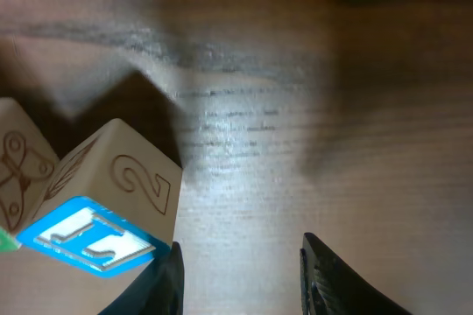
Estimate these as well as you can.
After a 90-degree clockwise rotation of the image, is the cube @ (7,160) positioned above or below the block @ (101,227)? Answer in JSON.
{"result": "above"}

Taking x as the pixel column, increasing rightward, which object would argmax over x return: the block @ (101,227) or the cube @ (7,160)? Answer in JSON.
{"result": "the block"}

